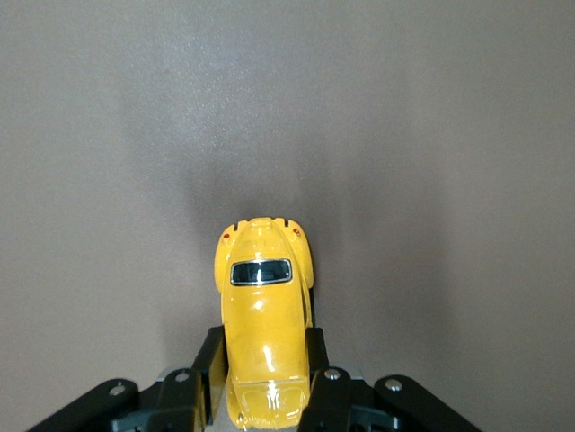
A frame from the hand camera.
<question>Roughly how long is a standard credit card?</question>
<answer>About 8.5 centimetres</answer>
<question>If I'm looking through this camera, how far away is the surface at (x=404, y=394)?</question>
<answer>10.3 centimeters</answer>
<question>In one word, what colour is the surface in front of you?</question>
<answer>Grey</answer>
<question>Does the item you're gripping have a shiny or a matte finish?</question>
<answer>A shiny, glossy finish</answer>
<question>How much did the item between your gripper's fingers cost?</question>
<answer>I can't tell from the photo</answer>
